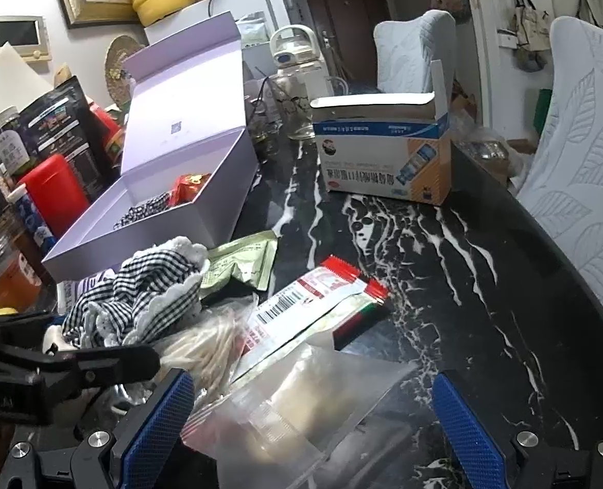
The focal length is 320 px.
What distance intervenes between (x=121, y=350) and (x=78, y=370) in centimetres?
2.6

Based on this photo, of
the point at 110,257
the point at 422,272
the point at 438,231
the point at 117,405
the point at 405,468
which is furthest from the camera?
the point at 110,257

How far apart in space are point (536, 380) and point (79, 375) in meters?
0.209

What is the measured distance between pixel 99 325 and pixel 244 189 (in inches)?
9.52

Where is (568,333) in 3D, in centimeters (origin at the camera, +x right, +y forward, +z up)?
(14.6, 12.2, -4.4)

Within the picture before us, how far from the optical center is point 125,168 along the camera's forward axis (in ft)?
1.463

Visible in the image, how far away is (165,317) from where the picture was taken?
157 millimetres

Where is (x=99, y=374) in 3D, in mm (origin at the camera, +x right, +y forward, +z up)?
(-89, 109, -54)

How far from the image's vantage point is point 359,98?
239 millimetres

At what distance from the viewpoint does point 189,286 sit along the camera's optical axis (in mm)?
164

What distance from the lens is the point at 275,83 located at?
46.6 centimetres

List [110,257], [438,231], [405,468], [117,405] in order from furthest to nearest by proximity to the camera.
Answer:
[110,257] > [438,231] > [117,405] > [405,468]

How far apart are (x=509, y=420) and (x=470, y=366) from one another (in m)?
0.035

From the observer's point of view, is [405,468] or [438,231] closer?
[405,468]

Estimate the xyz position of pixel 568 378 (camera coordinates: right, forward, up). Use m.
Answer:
(0.131, 0.103, -0.061)

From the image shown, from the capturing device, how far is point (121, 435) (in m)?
0.066

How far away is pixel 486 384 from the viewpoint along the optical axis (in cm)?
11.9

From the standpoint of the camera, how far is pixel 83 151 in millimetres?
445

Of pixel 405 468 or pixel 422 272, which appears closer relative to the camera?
pixel 405 468

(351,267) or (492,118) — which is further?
(492,118)

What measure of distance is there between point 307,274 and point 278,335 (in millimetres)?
50

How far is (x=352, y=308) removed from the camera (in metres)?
0.169

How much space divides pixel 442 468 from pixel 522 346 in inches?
3.02
